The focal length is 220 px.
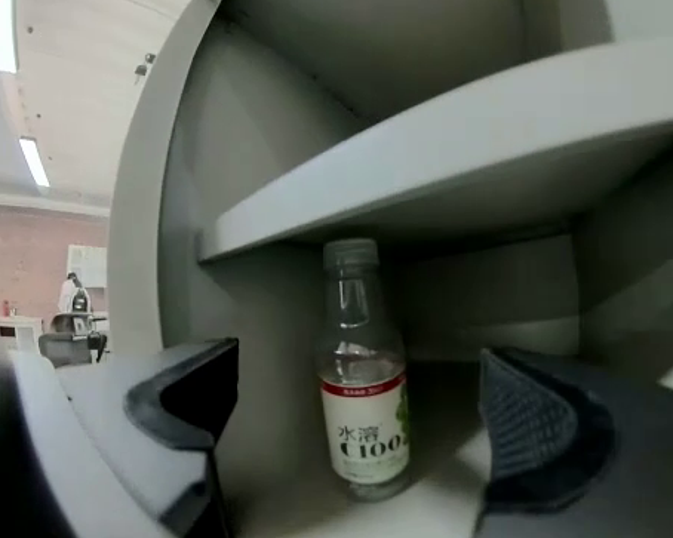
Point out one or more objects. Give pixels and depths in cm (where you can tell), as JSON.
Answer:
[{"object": "clear plastic bottle", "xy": [362, 375]}, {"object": "shelf", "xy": [495, 138], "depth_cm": 3.7}]

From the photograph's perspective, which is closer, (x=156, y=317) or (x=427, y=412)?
(x=156, y=317)

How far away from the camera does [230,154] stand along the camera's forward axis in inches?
5.76

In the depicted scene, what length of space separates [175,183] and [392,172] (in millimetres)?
129

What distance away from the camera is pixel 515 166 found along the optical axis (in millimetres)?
40

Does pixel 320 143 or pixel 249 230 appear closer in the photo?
pixel 249 230

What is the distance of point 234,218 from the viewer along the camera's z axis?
100 mm

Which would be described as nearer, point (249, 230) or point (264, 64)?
point (249, 230)

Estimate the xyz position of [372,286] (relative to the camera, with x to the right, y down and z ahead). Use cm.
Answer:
(2.5, 1.2, 15.1)

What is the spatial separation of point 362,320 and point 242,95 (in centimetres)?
20.9

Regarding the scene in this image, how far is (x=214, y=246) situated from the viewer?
0.374ft

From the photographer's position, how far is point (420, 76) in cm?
23.6

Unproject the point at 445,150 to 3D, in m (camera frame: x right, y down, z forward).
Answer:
(0.026, -0.028, 0.045)

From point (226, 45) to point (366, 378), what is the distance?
0.29 m

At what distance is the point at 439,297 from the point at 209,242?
372mm

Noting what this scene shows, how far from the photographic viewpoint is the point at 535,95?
29 mm

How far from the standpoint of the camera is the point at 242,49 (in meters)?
0.15

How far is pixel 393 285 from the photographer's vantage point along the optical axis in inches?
15.85
